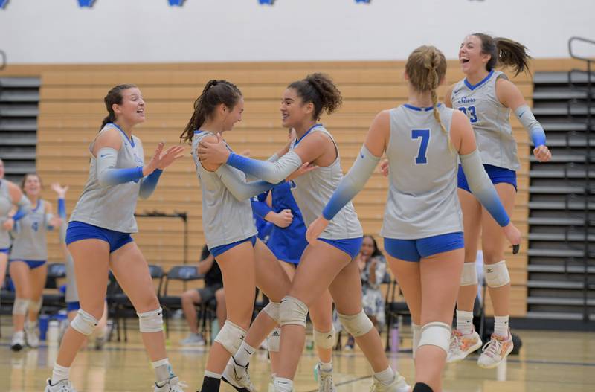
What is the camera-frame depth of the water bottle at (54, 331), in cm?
1853.1
